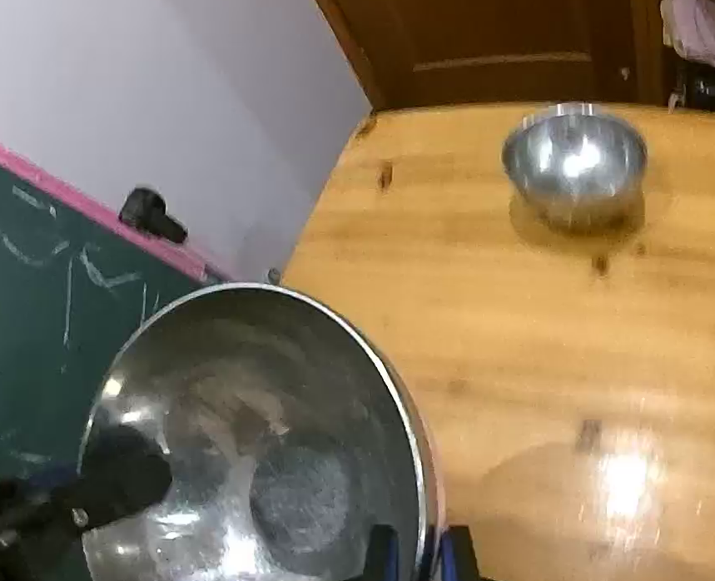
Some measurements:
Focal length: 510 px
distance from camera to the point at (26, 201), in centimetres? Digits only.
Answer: 55.5
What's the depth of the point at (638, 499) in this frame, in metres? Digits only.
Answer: 0.249
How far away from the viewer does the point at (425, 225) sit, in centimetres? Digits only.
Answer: 44.4
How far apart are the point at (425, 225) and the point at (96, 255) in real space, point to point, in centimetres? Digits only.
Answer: 43.7
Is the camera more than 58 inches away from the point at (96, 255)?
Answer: no
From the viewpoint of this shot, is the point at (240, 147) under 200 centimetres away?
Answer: yes
